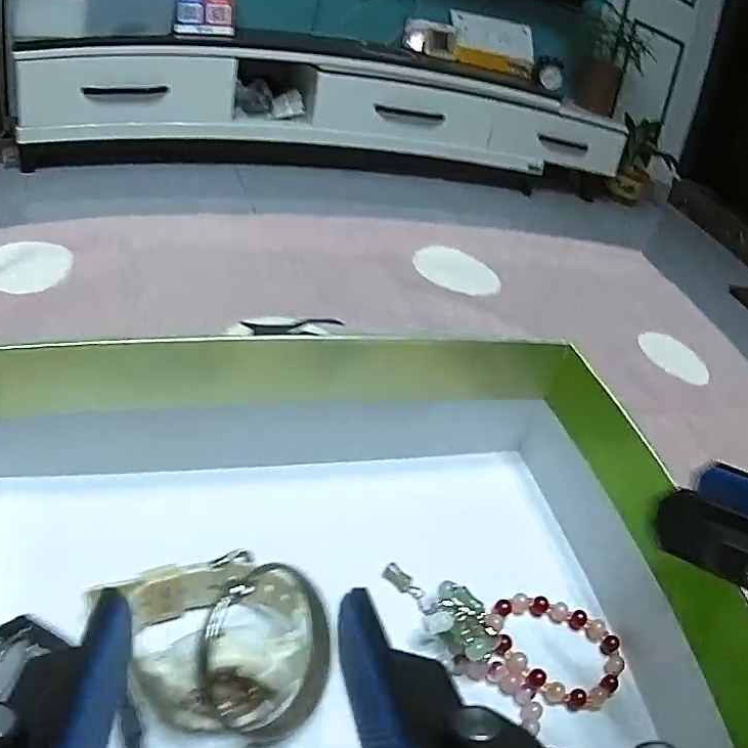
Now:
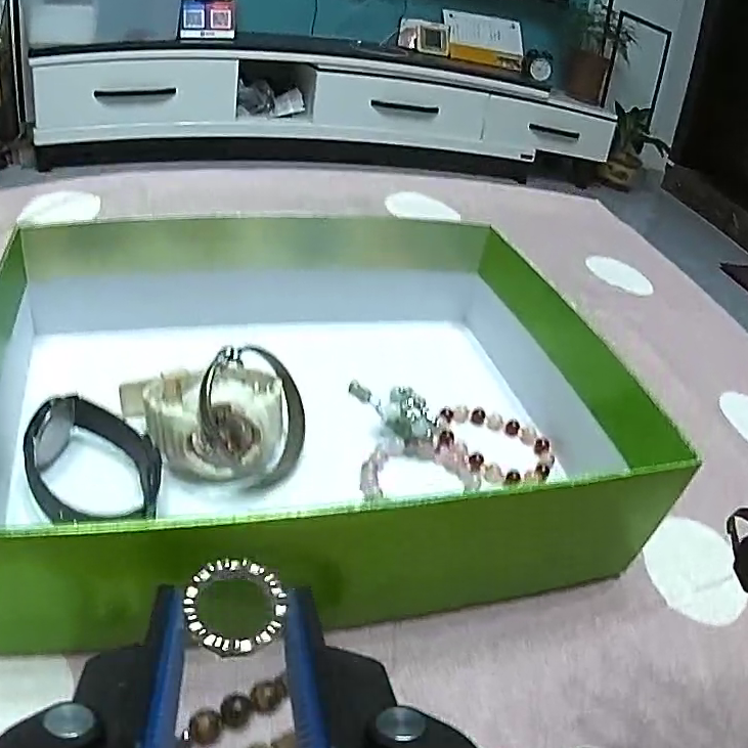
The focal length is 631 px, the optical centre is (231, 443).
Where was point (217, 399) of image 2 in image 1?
[221, 661]
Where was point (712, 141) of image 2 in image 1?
[721, 157]
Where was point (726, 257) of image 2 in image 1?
[733, 278]
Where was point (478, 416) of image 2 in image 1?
[539, 607]
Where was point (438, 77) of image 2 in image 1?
[444, 82]
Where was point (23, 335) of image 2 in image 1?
out of view
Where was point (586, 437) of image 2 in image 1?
[667, 648]
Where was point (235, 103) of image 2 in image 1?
[232, 104]
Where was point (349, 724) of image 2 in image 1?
on the gripper
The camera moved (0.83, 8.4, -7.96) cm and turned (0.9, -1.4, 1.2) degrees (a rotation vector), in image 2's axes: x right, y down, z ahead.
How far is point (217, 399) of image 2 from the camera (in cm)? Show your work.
In image 1: (221, 661)
Lens distortion: too large to triangulate
Estimated depth ≈ 25.7 cm
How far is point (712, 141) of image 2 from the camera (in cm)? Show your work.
In image 1: (721, 157)
Lens distortion: too large to triangulate
Estimated depth ≈ 197.8 cm
